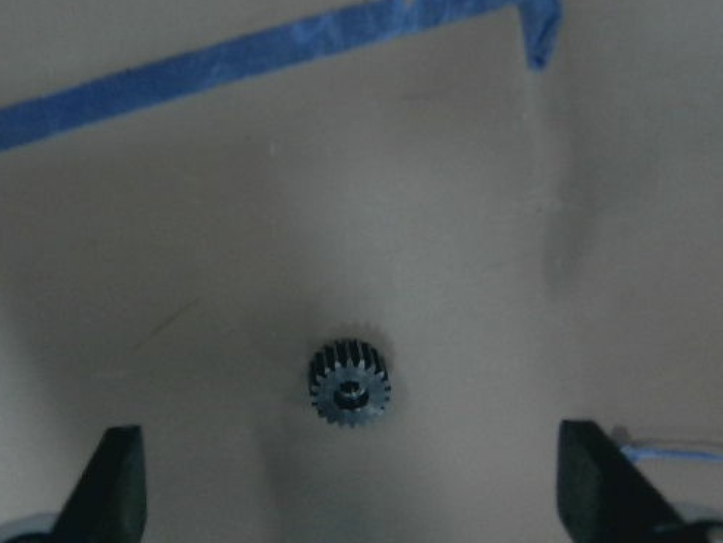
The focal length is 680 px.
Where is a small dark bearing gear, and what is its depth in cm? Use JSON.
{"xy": [350, 378], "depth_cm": 18.0}
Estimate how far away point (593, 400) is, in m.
0.195
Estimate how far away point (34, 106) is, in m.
0.163
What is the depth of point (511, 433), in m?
0.198
